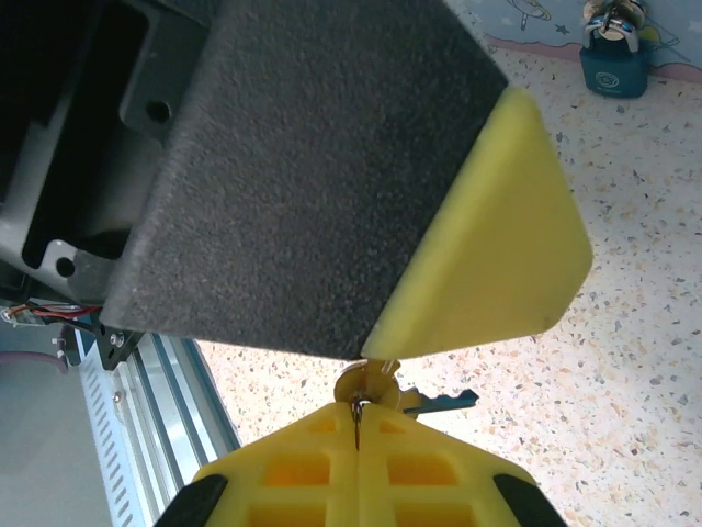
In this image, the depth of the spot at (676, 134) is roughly 6.9 inches.
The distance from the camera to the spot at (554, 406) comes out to 7.0 inches.
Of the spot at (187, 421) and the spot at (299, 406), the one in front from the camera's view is the spot at (299, 406).
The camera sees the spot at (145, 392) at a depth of 13.9 inches.
